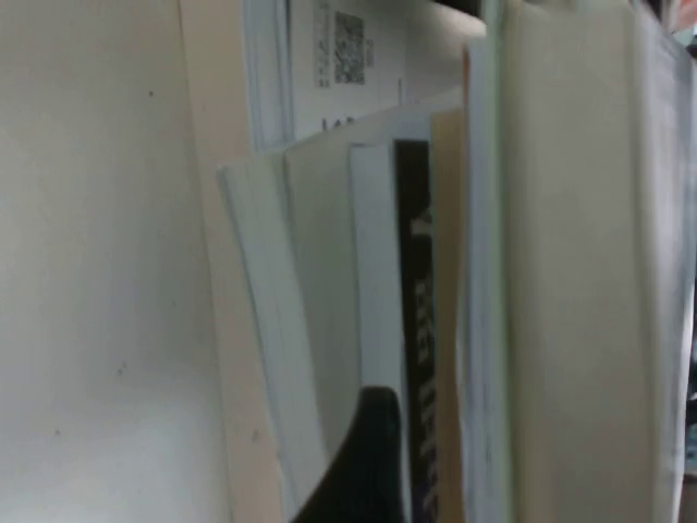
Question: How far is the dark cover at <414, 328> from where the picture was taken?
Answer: It's roughly 7.9 inches from the lens.

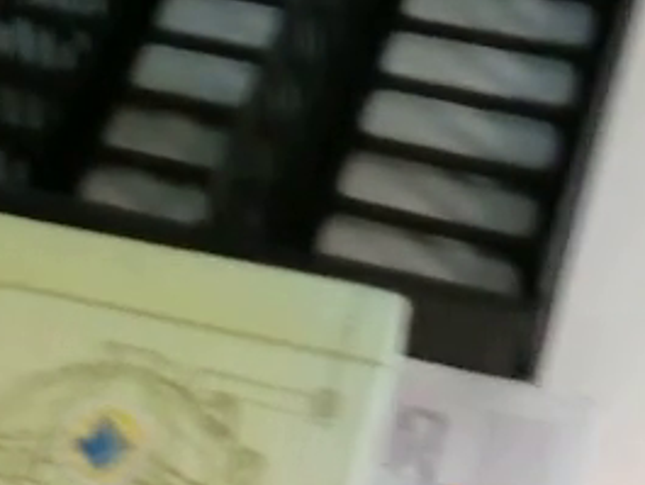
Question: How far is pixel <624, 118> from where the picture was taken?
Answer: It's roughly 18.3 inches from the lens.

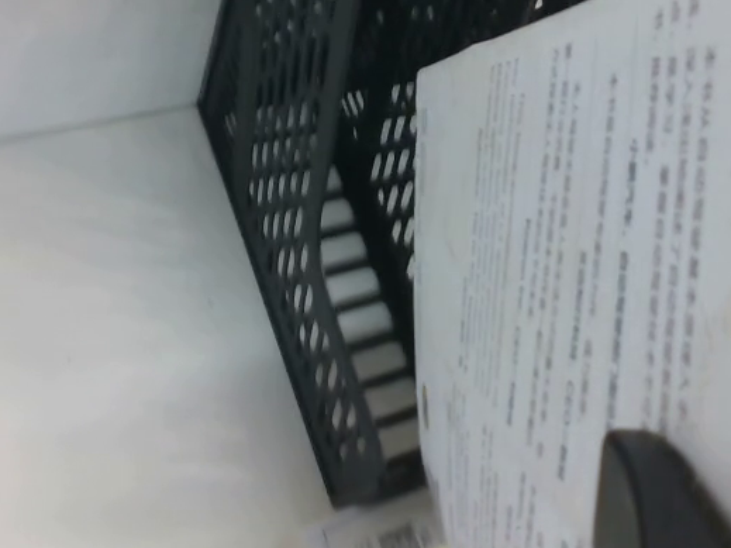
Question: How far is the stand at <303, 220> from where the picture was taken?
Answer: It's roughly 16.9 inches from the lens.

